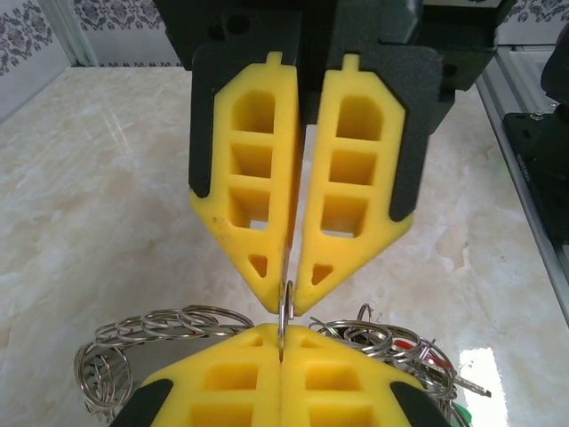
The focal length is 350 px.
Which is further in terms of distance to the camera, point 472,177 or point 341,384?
point 472,177

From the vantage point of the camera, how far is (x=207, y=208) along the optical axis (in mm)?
90

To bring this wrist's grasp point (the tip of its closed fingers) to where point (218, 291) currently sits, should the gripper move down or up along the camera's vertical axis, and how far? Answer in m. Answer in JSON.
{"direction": "down", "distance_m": 0.031}

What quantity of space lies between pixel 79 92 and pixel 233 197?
0.625 m

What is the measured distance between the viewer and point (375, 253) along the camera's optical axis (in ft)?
0.284

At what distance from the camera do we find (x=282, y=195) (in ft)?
0.288

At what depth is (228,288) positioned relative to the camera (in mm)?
309

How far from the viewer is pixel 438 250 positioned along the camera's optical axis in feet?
1.037

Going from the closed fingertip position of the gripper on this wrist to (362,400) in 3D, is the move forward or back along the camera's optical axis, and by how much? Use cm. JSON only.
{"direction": "back", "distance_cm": 3.5}

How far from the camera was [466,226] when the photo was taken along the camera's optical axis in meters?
0.332

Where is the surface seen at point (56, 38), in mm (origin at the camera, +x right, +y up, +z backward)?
(-429, 343, -667)

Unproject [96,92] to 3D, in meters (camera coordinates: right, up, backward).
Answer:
(-0.305, 0.208, -0.581)

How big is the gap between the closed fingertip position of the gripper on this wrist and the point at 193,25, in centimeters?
9.4

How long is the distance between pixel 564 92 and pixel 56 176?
1.784ft

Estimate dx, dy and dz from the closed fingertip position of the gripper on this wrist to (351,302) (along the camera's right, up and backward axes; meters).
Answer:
(0.060, -0.037, -0.196)

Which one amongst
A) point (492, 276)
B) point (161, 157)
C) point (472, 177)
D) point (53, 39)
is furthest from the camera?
point (53, 39)

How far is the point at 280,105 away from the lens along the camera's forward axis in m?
0.086

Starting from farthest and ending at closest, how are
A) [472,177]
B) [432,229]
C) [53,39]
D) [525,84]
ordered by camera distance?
1. [53,39]
2. [525,84]
3. [472,177]
4. [432,229]

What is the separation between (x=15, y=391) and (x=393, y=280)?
0.310 m

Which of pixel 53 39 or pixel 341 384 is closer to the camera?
pixel 341 384

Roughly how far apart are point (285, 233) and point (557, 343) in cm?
27.6

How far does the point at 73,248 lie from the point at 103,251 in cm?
3.5

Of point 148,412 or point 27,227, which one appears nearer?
point 148,412

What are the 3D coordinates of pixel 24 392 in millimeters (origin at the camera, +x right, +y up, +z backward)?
(-192, -133, -262)

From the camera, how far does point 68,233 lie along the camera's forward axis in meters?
0.369

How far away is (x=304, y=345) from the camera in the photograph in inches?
3.21

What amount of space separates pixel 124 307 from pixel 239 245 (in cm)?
25.8
